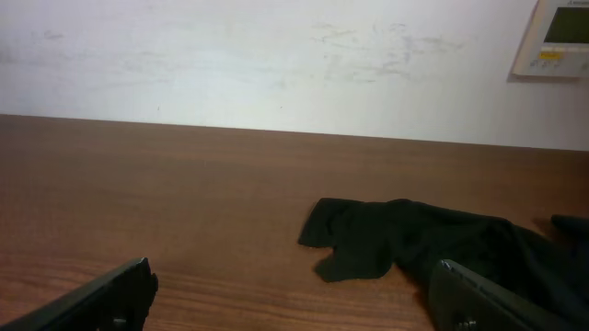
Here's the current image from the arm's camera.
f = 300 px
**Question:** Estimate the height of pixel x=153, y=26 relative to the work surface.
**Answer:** It's 7.7 inches up.

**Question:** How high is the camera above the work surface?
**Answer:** It's 9.8 inches up.

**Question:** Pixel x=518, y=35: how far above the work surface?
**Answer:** It's 8.1 inches up.

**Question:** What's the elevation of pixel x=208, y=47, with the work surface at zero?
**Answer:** Its height is 6.4 inches.

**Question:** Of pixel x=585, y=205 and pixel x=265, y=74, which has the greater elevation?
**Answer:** It's pixel x=265, y=74.

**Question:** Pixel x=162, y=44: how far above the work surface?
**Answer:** Its height is 6.5 inches.

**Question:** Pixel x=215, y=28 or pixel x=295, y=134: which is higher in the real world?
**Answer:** It's pixel x=215, y=28.

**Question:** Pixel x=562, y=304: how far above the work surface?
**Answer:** Its height is 1.5 inches.

